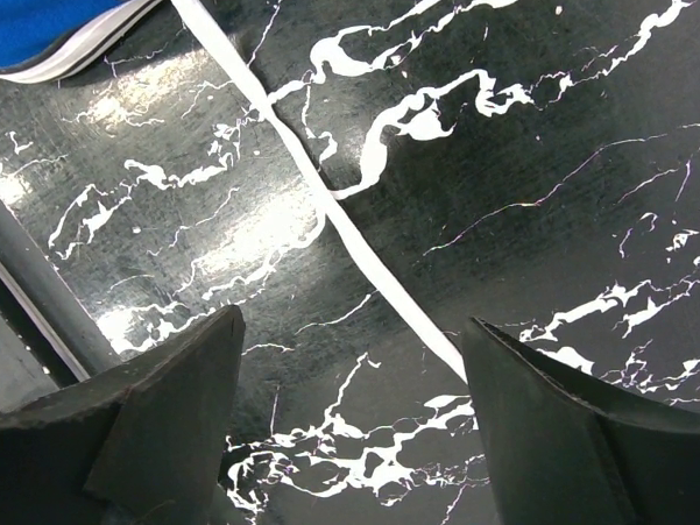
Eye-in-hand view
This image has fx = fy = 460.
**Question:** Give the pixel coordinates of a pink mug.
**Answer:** I can't tell, because I don't see any pink mug.

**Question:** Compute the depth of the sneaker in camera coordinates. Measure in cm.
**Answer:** 16.5 cm.

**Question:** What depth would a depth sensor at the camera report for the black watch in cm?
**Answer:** There isn't a black watch in this view.

